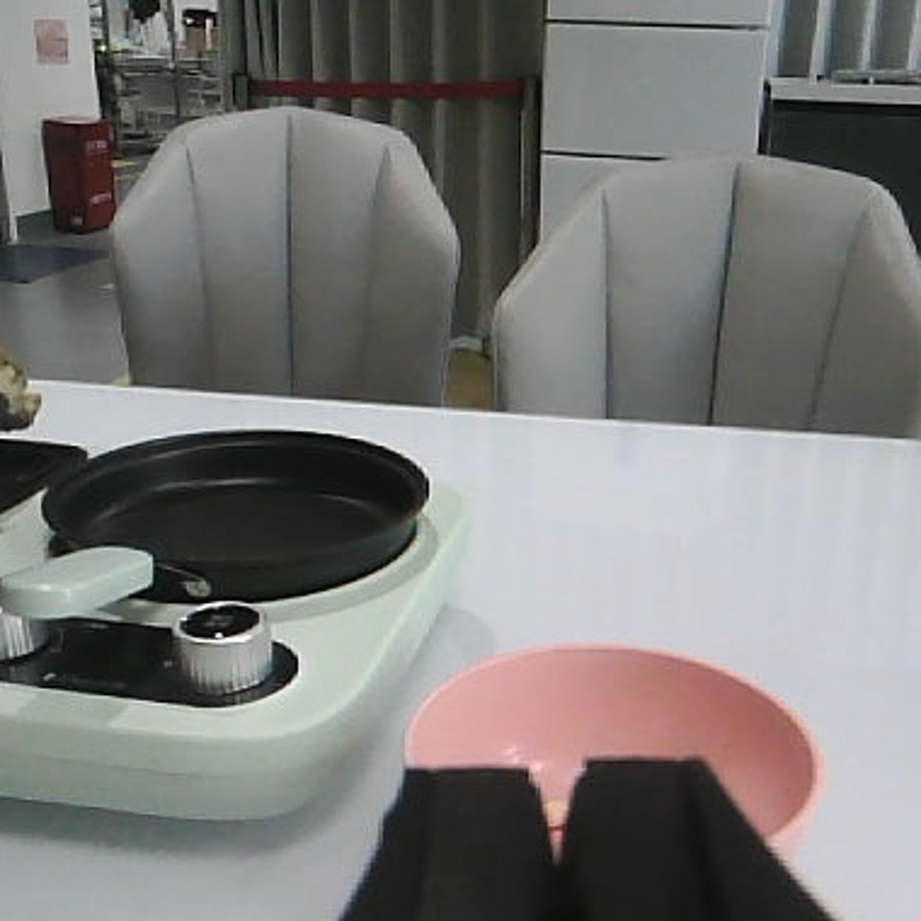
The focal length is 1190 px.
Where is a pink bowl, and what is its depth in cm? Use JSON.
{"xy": [544, 711], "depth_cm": 42.8}
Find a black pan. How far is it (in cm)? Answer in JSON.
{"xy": [248, 512], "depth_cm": 56.3}
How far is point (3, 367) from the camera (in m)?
0.539
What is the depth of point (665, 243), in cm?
133.2
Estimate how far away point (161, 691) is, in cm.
39.9
